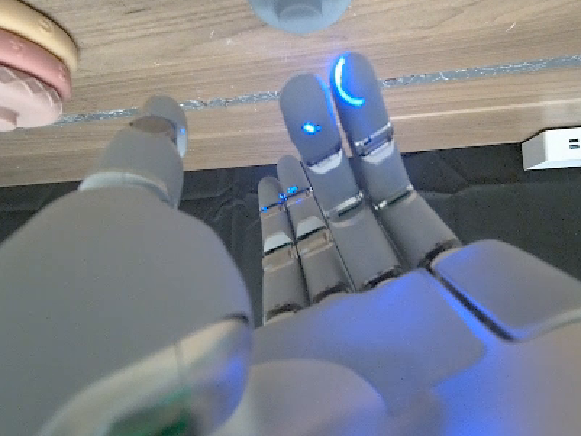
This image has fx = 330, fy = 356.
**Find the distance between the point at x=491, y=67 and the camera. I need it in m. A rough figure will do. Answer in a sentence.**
The point at x=491, y=67 is at a depth of 0.28 m.

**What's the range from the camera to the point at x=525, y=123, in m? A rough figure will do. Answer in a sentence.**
The depth of the point at x=525, y=123 is 0.42 m.

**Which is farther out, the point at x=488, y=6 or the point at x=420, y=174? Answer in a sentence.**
Of the two, the point at x=488, y=6 and the point at x=420, y=174, the farther is the point at x=420, y=174.

